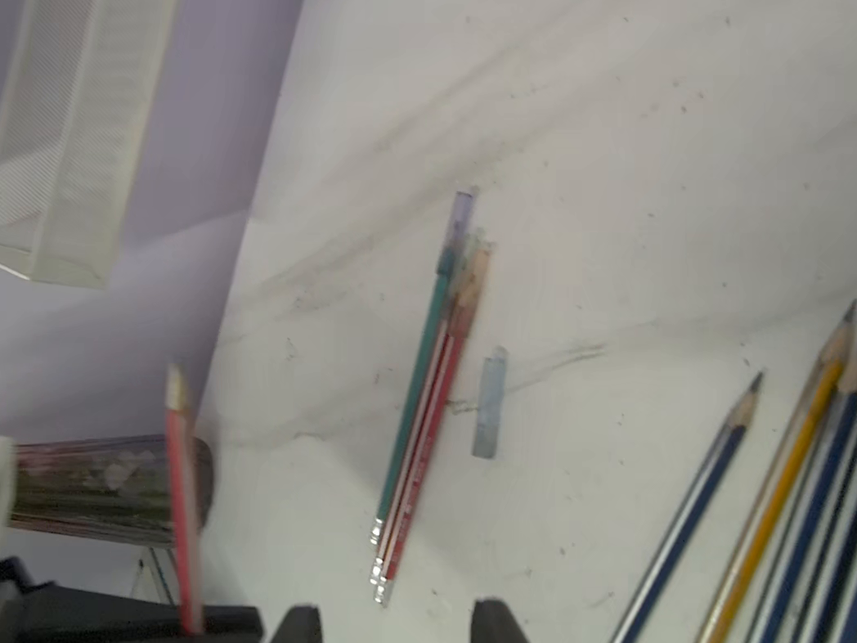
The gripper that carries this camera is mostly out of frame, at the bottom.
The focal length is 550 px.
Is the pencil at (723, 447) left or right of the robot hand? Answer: right
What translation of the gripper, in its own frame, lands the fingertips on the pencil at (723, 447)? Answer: right by 11.6cm; down by 3.6cm; forward by 9.2cm
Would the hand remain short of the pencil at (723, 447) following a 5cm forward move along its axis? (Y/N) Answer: Y
